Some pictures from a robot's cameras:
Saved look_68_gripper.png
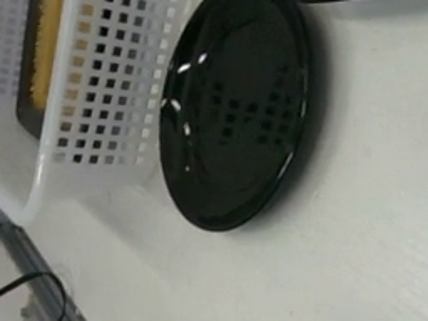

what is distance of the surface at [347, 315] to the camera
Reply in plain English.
In this image, the depth of the surface at [347, 315] is roughly 12.7 inches.
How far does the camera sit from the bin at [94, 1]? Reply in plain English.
In camera coordinates, the bin at [94, 1] has a depth of 16.3 inches.
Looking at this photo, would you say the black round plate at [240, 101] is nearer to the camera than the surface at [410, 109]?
no
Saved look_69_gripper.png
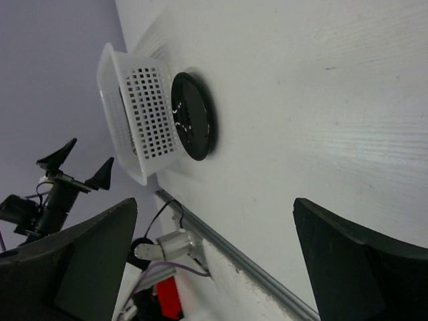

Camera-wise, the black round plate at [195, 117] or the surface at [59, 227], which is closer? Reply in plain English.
Of the black round plate at [195, 117] and the surface at [59, 227], nearest the camera position is the black round plate at [195, 117].
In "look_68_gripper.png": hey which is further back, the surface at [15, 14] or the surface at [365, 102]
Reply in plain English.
Depth comparison of the surface at [15, 14] and the surface at [365, 102]: the farther is the surface at [15, 14].
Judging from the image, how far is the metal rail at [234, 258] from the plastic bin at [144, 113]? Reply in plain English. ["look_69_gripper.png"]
Taking depth into account, the metal rail at [234, 258] and the plastic bin at [144, 113] are 12.3 inches apart.
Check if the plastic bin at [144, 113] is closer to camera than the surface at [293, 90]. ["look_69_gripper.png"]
no
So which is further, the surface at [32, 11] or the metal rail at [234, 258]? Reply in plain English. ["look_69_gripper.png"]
Seen from the camera, of the surface at [32, 11] and the metal rail at [234, 258] the further one is the surface at [32, 11].
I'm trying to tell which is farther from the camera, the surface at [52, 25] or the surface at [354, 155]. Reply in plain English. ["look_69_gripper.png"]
Depth comparison of the surface at [52, 25] and the surface at [354, 155]: the farther is the surface at [52, 25].
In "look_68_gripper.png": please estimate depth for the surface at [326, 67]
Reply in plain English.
The range from the camera to the surface at [326, 67] is 14.1 inches.
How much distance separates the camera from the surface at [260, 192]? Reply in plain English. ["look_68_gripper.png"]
The camera is separated from the surface at [260, 192] by 14.4 inches.
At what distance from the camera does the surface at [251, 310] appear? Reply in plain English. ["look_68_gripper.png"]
Looking through the camera, the surface at [251, 310] is about 15.1 inches away.
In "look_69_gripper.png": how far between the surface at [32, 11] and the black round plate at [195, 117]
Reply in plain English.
Straight-line distance, the surface at [32, 11] to the black round plate at [195, 117]: 24.4 inches.
